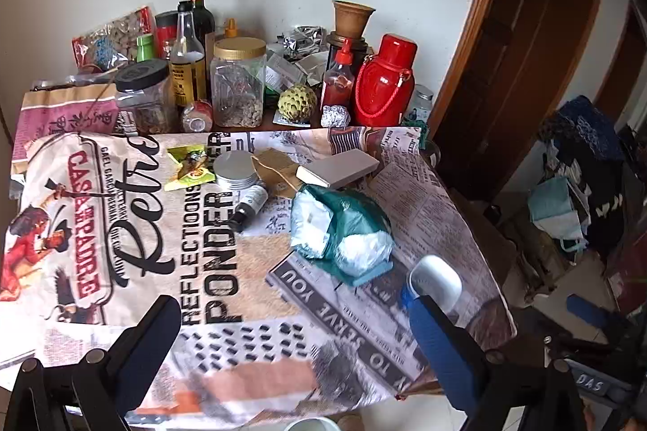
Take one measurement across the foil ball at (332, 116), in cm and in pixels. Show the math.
Physical size: about 5.1 cm
Opposite edges: (321, 116), (350, 116)
Apparent size = 350 - 321 = 29 px
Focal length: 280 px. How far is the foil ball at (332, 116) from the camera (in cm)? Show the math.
Distance = focal length * physical size / apparent size = 280 * 5.1 / 29 = 49.2 cm
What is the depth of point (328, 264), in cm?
30.2
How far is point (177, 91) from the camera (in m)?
0.45
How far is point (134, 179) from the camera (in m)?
0.38
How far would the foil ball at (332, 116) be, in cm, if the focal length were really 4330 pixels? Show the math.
Distance = focal length * physical size / apparent size = 4330 * 5.1 / 29 = 761.5 cm
